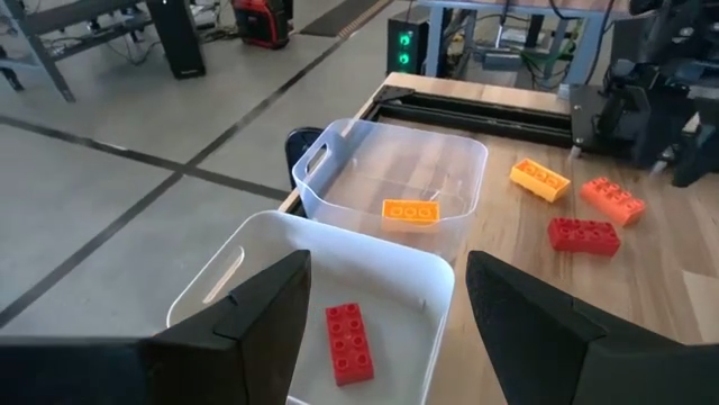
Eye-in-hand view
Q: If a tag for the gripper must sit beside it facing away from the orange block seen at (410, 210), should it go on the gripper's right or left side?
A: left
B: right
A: A
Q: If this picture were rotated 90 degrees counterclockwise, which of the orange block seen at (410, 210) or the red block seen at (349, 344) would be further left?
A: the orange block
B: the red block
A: A
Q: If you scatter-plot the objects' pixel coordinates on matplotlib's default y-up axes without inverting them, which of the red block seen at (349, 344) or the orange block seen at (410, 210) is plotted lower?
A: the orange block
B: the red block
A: A
